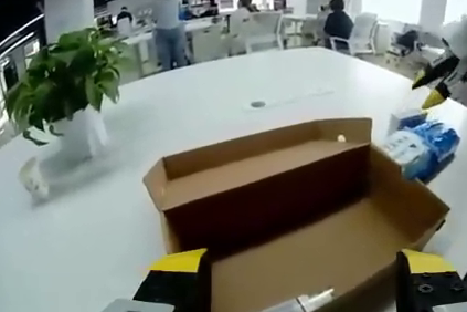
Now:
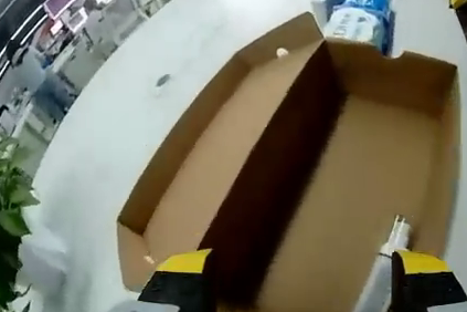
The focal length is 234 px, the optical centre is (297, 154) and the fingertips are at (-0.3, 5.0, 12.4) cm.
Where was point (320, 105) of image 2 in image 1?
[339, 189]
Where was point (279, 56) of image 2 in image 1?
[338, 141]
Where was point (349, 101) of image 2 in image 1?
[363, 200]
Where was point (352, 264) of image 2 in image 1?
[273, 293]
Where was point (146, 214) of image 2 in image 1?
[182, 170]
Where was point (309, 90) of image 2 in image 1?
[337, 173]
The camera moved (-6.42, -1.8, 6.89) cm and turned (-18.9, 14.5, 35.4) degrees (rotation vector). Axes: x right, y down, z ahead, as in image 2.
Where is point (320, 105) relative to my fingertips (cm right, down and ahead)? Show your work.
Same point in image 1: (339, 189)
Lens distortion: small
Corrected for the turn = (339, 189) rotated by (18.9, -14.5, -35.4) degrees = (272, 103)
Disparity in x = 272 − 320 = -48 px
Pixels from centre = 272 − 297 = -25 px
Depth = (focal length × move right − pixels from centre × move ahead) ÷ disparity = (234 × (-6.42) − (-25) × 6.89) ÷ (-48) = (-1502.28 − (-172.25)) ÷ (-48) = -1330.03 ÷ (-48) = 27.7 cm
Right of the camera = (x − centre x) × depth ÷ focal length = (320 − 297) × 27.7 ÷ 234 = 2.7 cm
Down from the camera = (y − centre y) × depth ÷ focal length = (105 − 154) × 27.7 ÷ 234 = -5.8 cm
From the fingertips = (right, down, depth) − fingertips = (2.7, -5.8, 27.7) − (-0.3, 5.0, 12.4) = (3.0, -10.8, 15.3) cm
Between the fingers? no
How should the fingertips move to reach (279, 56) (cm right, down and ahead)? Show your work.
Same point in image 1: (338, 141)
Lens distortion: small
Corrected for the turn = (338, 141) rotated by (18.9, -14.5, -35.4) degrees = (241, 59)
Disparity in x = 241 − 279 = -38 px
Pixels from centre = 241 − 297 = -56 px
Depth = (focal length × move right − pixels from centre × move ahead) ÷ disparity = (234 × (-6.42) − (-56) × 6.89) ÷ (-38) = (-1502.28 − (-385.84)) ÷ (-38) = -1116.44 ÷ (-38) = 29.4 cm
Right of the camera ≈ -2.4 cm
Down from the camera ≈ -13.1 cm
From the fingertips = (right, down, depth) − fingertips = (-2.4, -13.1, 29.4) − (-0.3, 5.0, 12.4) = (-2.1, -18.1, 17.0) cm
Between the fingers? no
